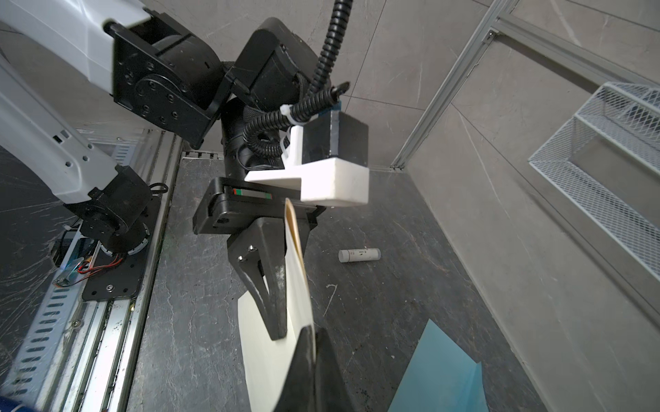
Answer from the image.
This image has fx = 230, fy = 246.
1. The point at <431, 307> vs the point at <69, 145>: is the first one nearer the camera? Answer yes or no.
no
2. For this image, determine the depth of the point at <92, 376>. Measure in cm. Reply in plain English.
30.9 cm, roughly.
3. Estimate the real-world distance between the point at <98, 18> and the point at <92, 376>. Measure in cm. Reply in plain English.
The distance is about 39.7 cm.
